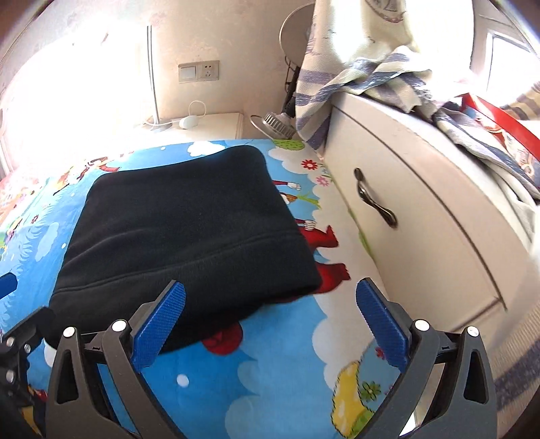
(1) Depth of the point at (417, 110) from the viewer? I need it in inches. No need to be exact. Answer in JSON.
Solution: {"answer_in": 10}
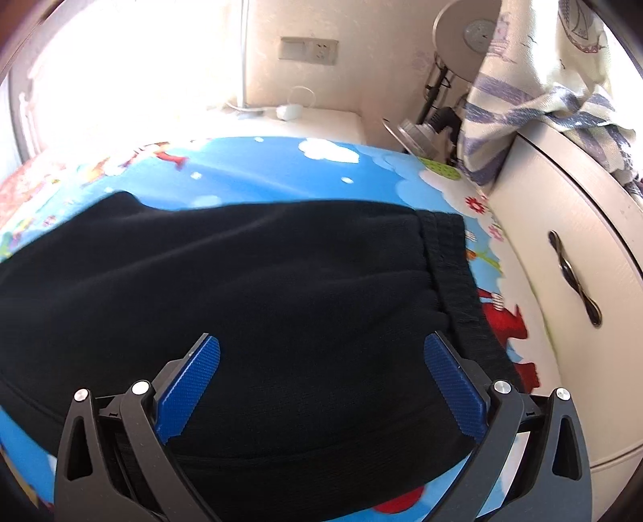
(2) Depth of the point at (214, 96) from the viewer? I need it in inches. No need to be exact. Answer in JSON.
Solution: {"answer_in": 26}
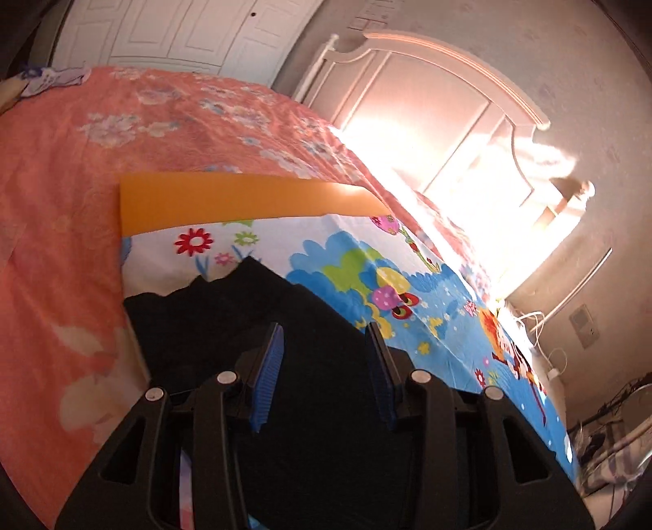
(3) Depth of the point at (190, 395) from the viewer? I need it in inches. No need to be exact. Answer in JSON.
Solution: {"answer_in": 3}
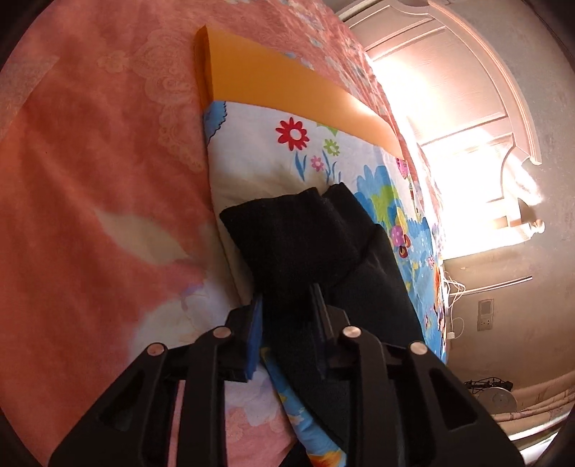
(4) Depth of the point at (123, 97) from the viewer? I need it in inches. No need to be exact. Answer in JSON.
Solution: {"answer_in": 4}
